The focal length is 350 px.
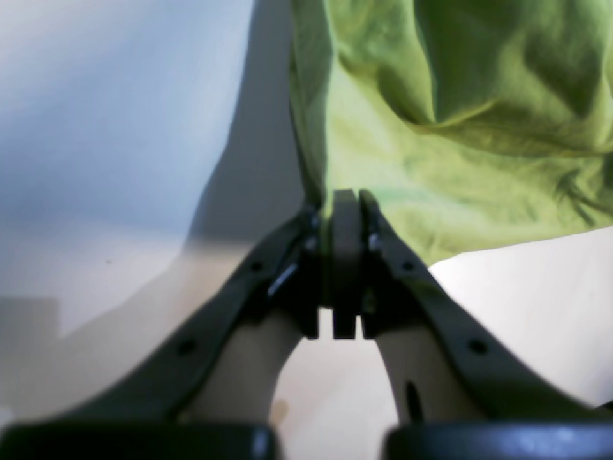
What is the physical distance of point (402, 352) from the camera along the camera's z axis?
8.0 centimetres

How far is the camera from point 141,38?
0.517 feet

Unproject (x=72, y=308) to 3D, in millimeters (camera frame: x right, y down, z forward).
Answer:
(-101, 34, 159)

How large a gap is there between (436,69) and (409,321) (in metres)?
0.16

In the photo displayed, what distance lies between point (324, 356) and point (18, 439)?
0.16 metres

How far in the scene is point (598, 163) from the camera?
20.3 cm

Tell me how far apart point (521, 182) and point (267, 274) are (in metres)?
0.18

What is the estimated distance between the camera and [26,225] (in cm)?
15.2

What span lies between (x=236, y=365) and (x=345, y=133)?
4.85 inches

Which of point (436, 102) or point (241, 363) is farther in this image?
point (436, 102)

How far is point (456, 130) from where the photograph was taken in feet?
0.60

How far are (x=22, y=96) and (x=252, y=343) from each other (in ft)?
0.49

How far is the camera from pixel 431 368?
6.3cm

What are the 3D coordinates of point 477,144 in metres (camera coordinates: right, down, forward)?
(0.097, -0.048, 0.188)

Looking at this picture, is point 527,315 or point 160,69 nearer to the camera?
point 160,69

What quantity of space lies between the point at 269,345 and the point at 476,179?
6.29 inches

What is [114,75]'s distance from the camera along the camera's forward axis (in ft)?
0.51

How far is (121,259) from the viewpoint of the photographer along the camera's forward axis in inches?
6.41

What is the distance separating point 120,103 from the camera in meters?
0.16

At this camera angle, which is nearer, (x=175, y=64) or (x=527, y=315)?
(x=175, y=64)

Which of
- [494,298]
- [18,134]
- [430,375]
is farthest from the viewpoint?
[494,298]

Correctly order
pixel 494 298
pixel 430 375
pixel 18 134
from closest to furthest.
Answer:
1. pixel 430 375
2. pixel 18 134
3. pixel 494 298

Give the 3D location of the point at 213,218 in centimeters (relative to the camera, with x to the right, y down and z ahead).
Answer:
(-4.4, -0.6, 17.1)
